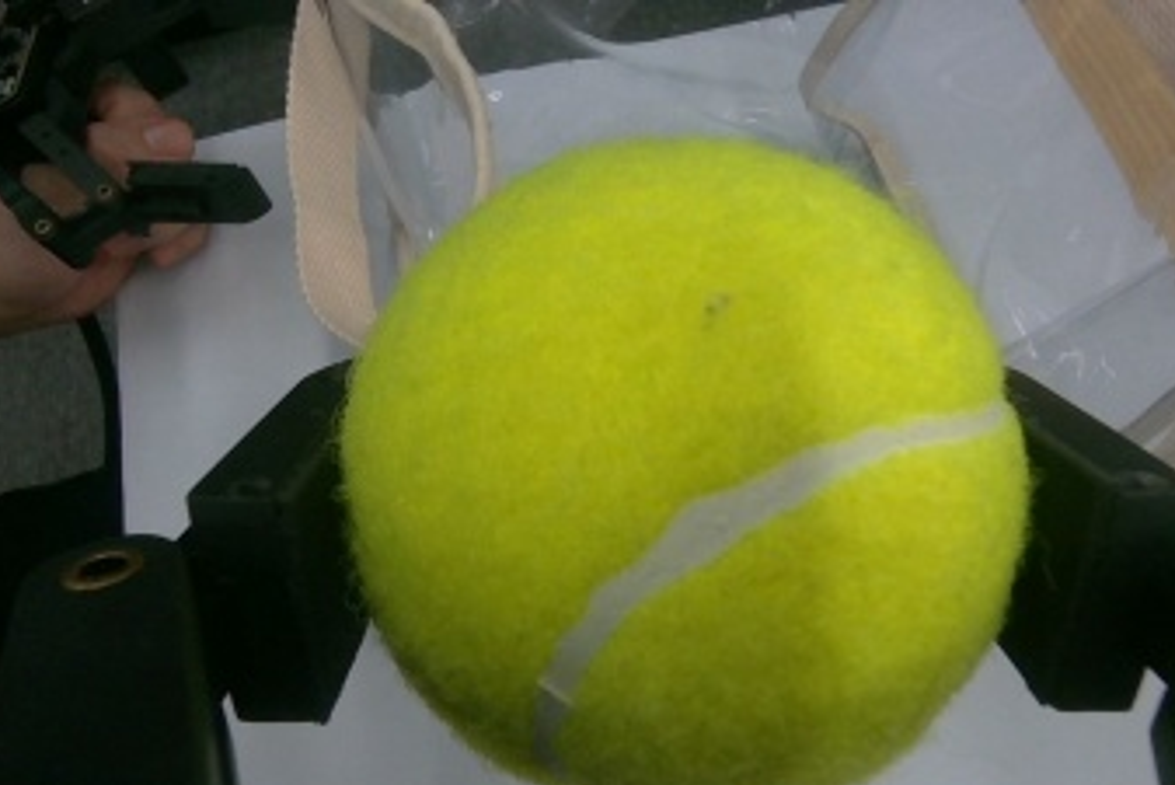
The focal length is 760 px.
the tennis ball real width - 54mm.
